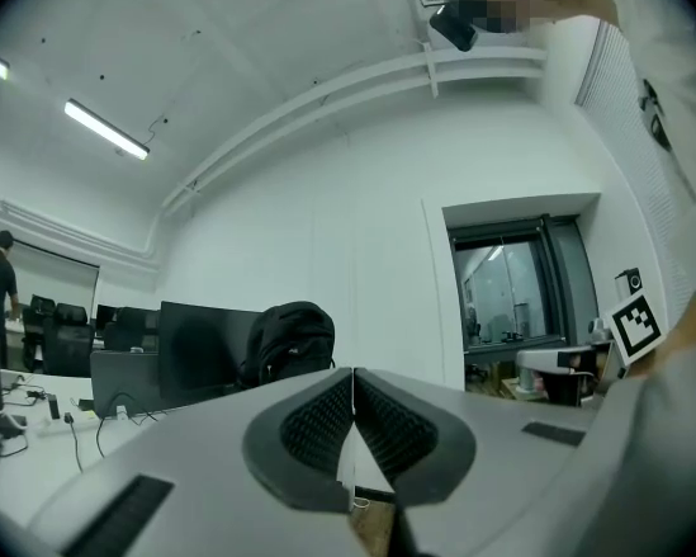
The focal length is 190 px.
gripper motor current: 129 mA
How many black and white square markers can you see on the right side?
There is one black and white square marker on the right.

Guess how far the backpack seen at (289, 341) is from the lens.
0.56 m.

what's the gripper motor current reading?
129 mA

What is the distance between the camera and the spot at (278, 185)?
1.70 m.

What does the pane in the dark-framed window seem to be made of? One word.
Glass

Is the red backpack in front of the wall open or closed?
The backpack by the wall is black, not red.

